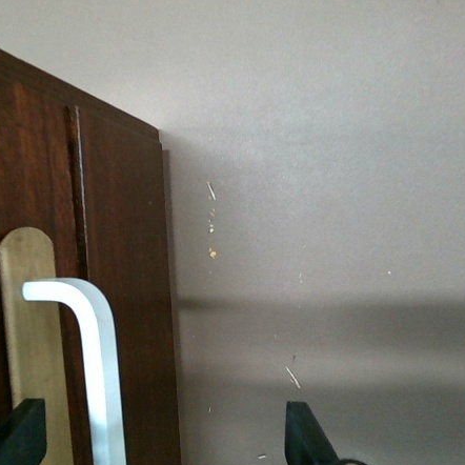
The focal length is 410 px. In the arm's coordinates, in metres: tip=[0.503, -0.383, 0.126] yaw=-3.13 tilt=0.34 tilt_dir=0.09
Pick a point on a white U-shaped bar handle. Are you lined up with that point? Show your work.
White U-shaped bar handle: at (89, 306)
Where the gripper would land: (240, 322)
Offset right in the image ≈ -0.018 m
Offset up in the image ≈ 0.047 m
Image right, in the arm's axes = (cos(yaw), sin(yaw)) = (cos(-3.13), sin(-3.13)) = (-1.000, -0.012)
Image up, in the arm's axes = (-sin(yaw), cos(yaw)) = (0.012, -1.000)
Move = offset right × image right + offset up × image up = -0.018 × (-1.000, -0.012) + 0.047 × (0.012, -1.000) = (0.019, -0.047) m
Goal = tip + move = (0.503, -0.383) + (0.019, -0.047) = (0.522, -0.430) m
Length of the move = √(0.019² + (-0.047)²) = 0.051 m
Lined up (within 0.02 m)? 0.051 ≥ 0.02, so no
